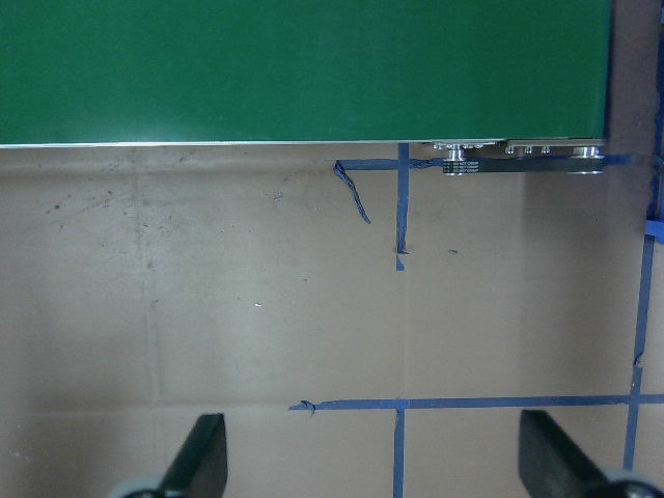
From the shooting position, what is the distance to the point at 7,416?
1.608 feet

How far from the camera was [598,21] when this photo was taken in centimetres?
36.7

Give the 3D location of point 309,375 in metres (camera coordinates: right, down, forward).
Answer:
(-0.025, 0.126, 0.484)

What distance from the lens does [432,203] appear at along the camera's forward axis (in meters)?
0.459

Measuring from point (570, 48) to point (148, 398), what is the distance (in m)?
0.494

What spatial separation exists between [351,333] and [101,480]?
305 mm

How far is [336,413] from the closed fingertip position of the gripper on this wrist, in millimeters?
348

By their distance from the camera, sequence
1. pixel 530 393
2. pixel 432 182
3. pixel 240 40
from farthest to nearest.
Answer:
pixel 530 393
pixel 432 182
pixel 240 40

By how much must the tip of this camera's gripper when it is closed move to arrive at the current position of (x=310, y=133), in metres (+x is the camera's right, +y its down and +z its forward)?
(-0.030, -0.148, 0.218)

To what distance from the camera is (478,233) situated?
0.463 metres

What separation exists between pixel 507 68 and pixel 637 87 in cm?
16.1

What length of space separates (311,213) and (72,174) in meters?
0.228

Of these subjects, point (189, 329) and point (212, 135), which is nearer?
point (212, 135)

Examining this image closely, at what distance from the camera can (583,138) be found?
0.377m

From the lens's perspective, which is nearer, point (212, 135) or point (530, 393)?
point (212, 135)

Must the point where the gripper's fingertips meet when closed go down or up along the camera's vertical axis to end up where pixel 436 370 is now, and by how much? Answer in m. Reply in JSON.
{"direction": "down", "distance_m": 0.064}

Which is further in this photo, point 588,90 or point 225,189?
point 225,189

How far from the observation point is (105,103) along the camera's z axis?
0.376 meters

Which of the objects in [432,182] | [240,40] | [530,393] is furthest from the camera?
[530,393]

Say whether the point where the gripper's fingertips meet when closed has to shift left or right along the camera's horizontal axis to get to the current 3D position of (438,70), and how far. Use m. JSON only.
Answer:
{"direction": "right", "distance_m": 0.069}

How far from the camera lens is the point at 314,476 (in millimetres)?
500

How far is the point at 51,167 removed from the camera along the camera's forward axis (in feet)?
1.483

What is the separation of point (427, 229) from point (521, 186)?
0.096 m

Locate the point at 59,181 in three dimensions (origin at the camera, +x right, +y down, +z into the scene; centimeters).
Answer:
(-25.9, -6.4, 45.4)

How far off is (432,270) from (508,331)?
0.099 metres

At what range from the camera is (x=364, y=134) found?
379 millimetres

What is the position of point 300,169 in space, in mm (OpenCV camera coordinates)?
(-32, -75, 453)
